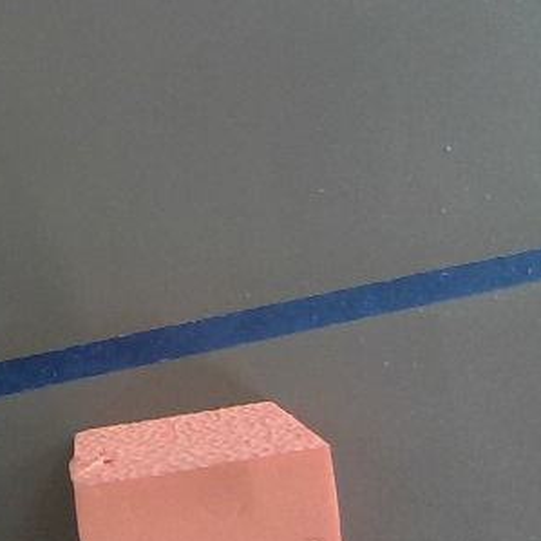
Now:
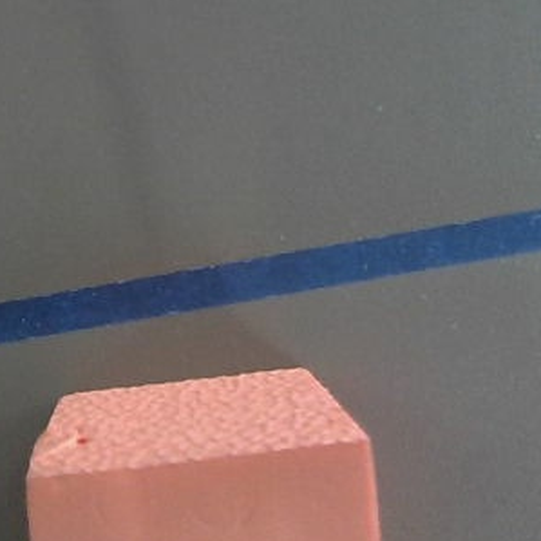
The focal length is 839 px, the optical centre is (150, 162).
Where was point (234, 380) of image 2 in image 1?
[216, 413]
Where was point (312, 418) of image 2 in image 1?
[283, 435]
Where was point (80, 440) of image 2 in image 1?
[106, 461]
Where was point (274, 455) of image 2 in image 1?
[260, 460]
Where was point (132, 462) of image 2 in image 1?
[154, 471]
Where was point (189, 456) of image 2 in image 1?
[196, 465]
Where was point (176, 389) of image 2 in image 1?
[171, 422]
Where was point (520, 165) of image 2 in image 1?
[430, 233]
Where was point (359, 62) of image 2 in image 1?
[304, 155]
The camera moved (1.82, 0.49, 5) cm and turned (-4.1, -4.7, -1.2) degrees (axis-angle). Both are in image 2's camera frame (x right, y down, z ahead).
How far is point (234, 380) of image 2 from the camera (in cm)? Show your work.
In image 1: (216, 413)
Lens distortion: small
With the camera's turn undone = (216, 413) rotated by (4.1, 4.7, 1.2) degrees = (279, 353)
Parallax in x = 279 - 234 = 45 px
Pixels from centre = 279 - 150 = 129 px
Depth = (focal length * move right - pixels from centre * move ahead) / parallax = (839 * 1.82 - 129 * 5) / 45 = (1526.98 - 645) / 45 = 881.98 / 45 = 19.6 cm
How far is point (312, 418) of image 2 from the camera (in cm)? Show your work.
In image 1: (283, 435)
Lens distortion: small
With the camera's turn undone = (283, 435) rotated by (4.1, 4.7, 1.2) degrees = (346, 377)
Parallax in y = 377 - 418 = -41 px
Pixels from centre = 377 - 162 = 215 px
Depth = (focal length * move down - pixels from centre * move ahead) / parallax = (839 * 0.49 - 215 * 5) / (-41) = (411.11 - 1075) / (-41) = -663.89 / (-41) = 16.2 cm
